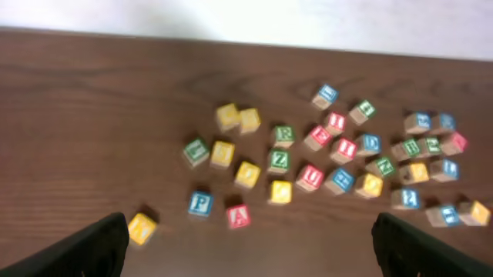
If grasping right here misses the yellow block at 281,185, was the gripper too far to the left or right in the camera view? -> Left
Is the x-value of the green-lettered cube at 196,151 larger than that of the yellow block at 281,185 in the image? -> No
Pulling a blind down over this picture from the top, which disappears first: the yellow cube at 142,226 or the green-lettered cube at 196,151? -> The green-lettered cube
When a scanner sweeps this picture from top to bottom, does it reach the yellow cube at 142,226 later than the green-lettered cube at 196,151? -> Yes
